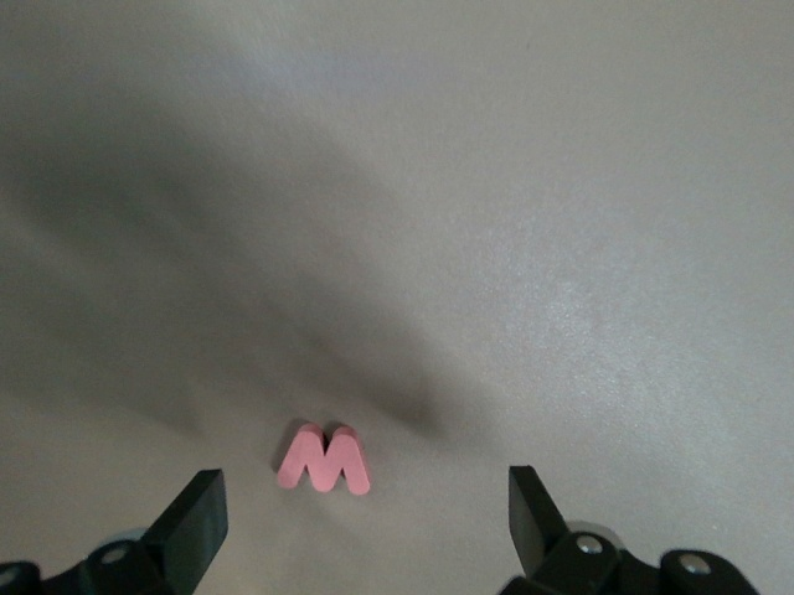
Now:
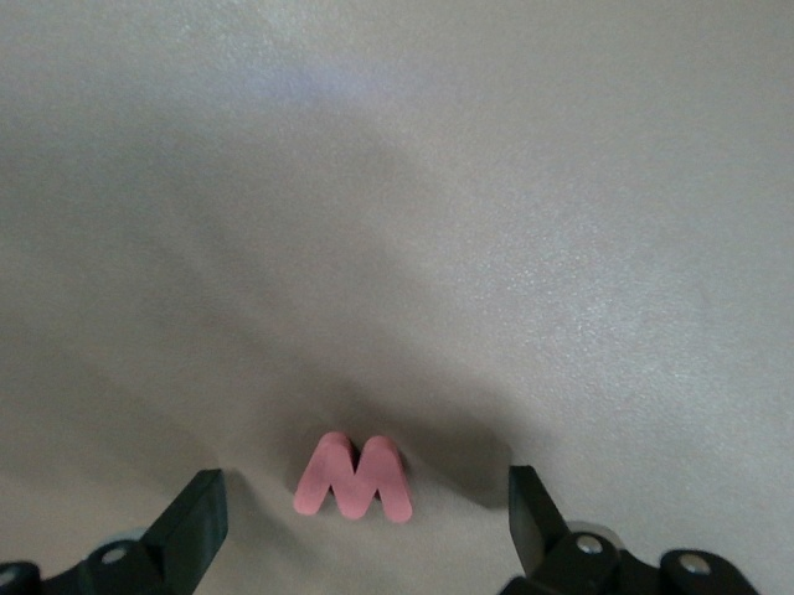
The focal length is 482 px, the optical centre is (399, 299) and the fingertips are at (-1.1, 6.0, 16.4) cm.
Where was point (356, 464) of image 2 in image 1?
[326, 448]
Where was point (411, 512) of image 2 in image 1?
[369, 487]
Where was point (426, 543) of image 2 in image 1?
[382, 510]
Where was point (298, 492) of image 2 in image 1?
[280, 471]
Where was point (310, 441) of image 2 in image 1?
[290, 430]
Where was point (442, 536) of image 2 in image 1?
[395, 506]
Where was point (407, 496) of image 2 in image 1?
[366, 475]
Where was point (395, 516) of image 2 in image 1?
[356, 489]
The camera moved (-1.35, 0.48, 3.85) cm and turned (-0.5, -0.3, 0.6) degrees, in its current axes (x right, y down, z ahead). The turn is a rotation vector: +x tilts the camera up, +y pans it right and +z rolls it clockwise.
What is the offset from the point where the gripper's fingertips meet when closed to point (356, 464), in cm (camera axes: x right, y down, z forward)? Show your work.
In image 1: (326, 448)
Lens distortion: small
Without the rotation = (326, 448) rotated by (0.5, 0.3, -0.6) degrees = (330, 444)
Shift in x = 330 - 356 = -26 px
Pixels from centre = 330 - 399 = -69 px
Depth = (focal length * move right - pixels from centre * move ahead) / shift = (482 * (-1.35) - (-69) * 3.85) / (-26) = (-650.7 - (-265.65)) / (-26) = -385.05 / (-26) = 14.8 cm
Right of the camera = (x - centre x) * depth / focal length = (356 - 399) * 14.8 / 482 = -1.3 cm
Down from the camera = (y - centre y) * depth / focal length = (464 - 299) * 14.8 / 482 = 5.1 cm
From the fingertips = (right, down, depth) - fingertips = (-1.3, 5.1, 14.8) - (-1.1, 6.0, 16.4) = (-0.2, -0.9, -1.6) cm
Between the fingers? maybe
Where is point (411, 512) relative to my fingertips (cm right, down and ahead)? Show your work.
In image 1: (369, 487)
Lens distortion: small
Without the rotation = (369, 487) rotated by (0.5, 0.3, -0.6) degrees = (374, 482)
Shift in x = 374 - 411 = -37 px
Pixels from centre = 374 - 399 = -25 px
Depth = (focal length * move right - pixels from centre * move ahead) / shift = (482 * (-1.35) - (-25) * 3.85) / (-37) = (-650.7 - (-96.25)) / (-37) = -554.45 / (-37) = 15.0 cm
Right of the camera = (x - centre x) * depth / focal length = (411 - 399) * 15.0 / 482 = 0.4 cm
Down from the camera = (y - centre y) * depth / focal length = (512 - 299) * 15.0 / 482 = 6.6 cm
From the fingertips = (right, down, depth) - fingertips = (0.4, 6.6, 15.0) - (-1.1, 6.0, 16.4) = (1.5, 0.6, -1.4) cm
Between the fingers? yes
